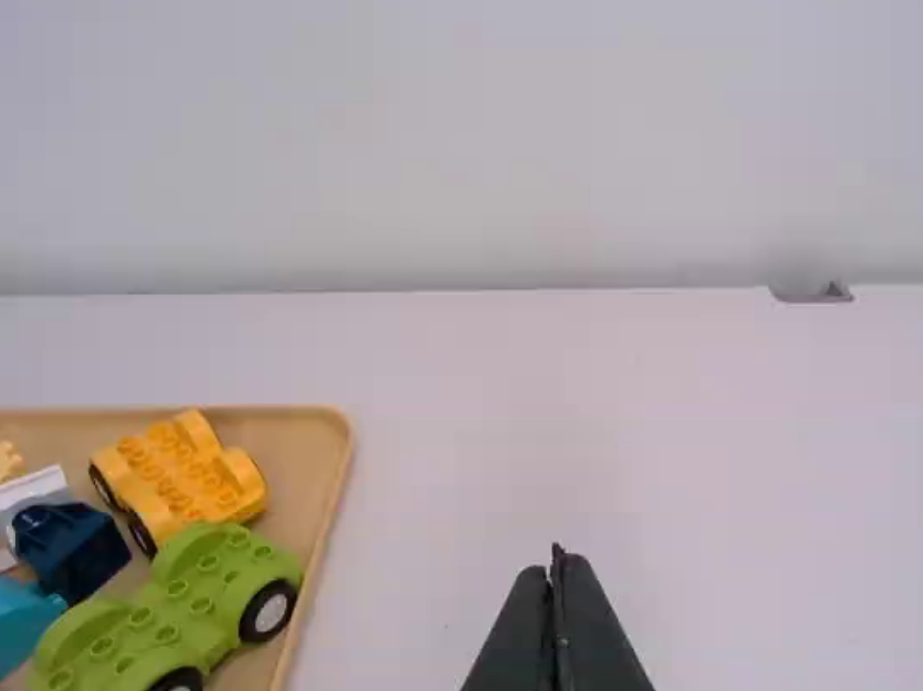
forward fingertip travel left to the tan wooden tray at 302,453 ... 0.25 m
fingertip-to-tan wooden tray at 302,453 lateral offset ... left by 0.15 m
the dark navy block at 68,550 sideways correction ... left by 0.21 m
depth to the dark navy block at 68,550 ... 0.29 m
